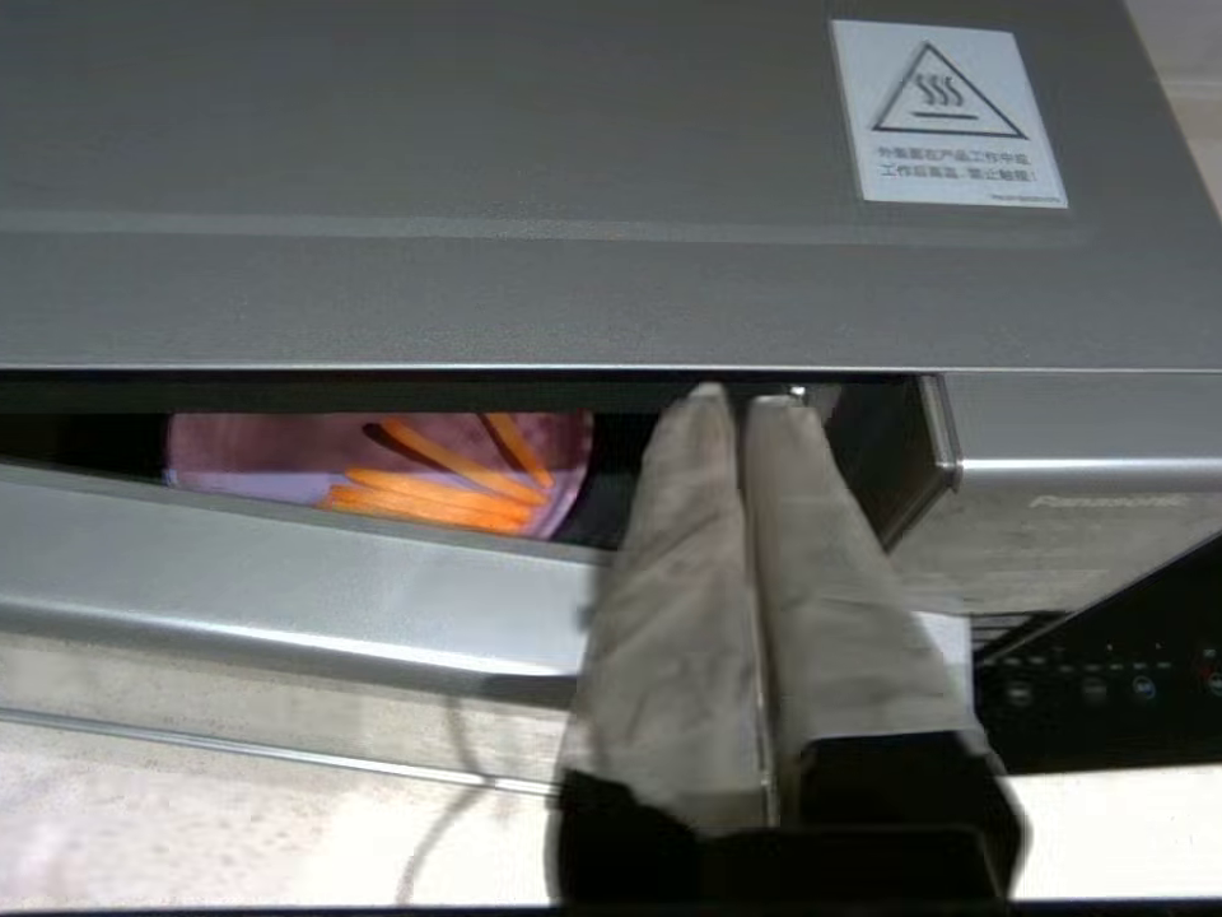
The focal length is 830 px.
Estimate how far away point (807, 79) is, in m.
0.260
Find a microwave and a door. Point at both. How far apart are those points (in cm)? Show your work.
Microwave: pixel (480, 190), depth ≈ 23.2 cm
Door: pixel (225, 572), depth ≈ 18.5 cm
Offset across the image ≈ 11.2 cm
Depth offset = 23.2 − 18.5 = 4.7 cm
Distance = √(offset across the image² + depth offset²) = √(11.2² + 4.7²) = 12.1 cm
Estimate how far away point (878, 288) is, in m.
0.223
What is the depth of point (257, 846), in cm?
41.7
